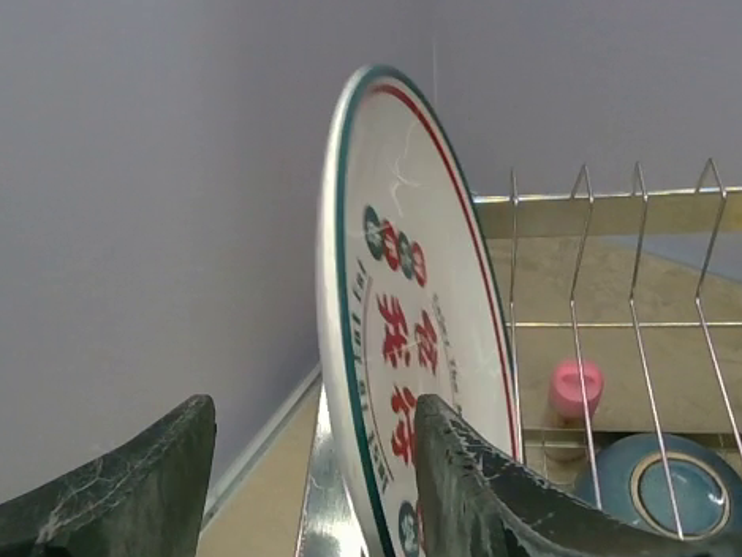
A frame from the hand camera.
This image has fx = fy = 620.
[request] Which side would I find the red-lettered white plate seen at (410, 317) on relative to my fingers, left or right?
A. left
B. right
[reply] B.
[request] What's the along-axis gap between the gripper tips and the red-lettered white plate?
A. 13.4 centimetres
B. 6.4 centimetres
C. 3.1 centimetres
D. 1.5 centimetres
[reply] B.
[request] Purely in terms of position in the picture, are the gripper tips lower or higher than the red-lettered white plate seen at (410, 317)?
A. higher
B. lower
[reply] B.
